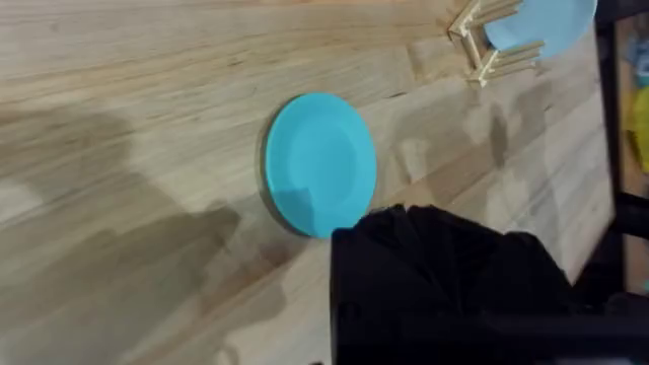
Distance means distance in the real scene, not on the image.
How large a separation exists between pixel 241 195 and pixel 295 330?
0.112 m

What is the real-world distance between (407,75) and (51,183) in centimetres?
31.6

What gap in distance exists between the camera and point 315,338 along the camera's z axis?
29.5cm

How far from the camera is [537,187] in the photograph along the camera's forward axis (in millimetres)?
598

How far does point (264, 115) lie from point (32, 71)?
133mm

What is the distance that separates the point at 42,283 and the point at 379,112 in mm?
282

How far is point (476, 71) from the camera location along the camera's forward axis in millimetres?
459

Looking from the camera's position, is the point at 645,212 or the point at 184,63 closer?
the point at 184,63

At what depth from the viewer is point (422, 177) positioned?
1.289 ft

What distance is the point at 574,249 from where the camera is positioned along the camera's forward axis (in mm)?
712

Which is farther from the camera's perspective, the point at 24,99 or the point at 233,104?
the point at 233,104

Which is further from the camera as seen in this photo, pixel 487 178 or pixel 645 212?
pixel 645 212

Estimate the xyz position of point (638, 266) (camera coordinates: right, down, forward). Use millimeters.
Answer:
(1606, 405, 1872)

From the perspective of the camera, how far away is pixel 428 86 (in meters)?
0.403

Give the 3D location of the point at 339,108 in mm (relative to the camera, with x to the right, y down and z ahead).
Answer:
(15, -64, 307)

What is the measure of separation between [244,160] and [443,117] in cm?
26.0

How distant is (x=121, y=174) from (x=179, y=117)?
49 millimetres

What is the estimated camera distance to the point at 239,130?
0.840ft

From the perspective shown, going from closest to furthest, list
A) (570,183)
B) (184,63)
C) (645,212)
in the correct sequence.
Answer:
(184,63), (570,183), (645,212)

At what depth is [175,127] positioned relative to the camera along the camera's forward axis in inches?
8.98

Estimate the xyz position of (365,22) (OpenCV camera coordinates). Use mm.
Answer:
(41, -151, 340)

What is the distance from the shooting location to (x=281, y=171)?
10.67 inches

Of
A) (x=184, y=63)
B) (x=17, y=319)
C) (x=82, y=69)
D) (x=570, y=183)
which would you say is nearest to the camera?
(x=17, y=319)
